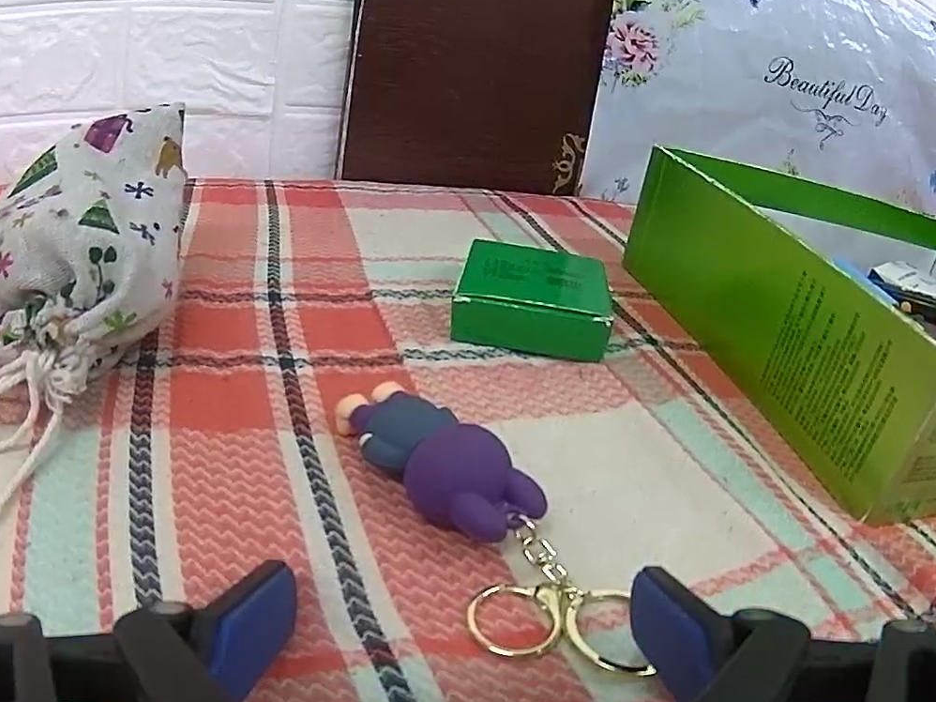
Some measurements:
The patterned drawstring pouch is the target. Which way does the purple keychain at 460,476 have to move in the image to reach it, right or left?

Left.

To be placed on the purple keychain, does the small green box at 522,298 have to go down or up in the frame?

Down.

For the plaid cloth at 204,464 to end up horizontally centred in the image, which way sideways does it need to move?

Right.

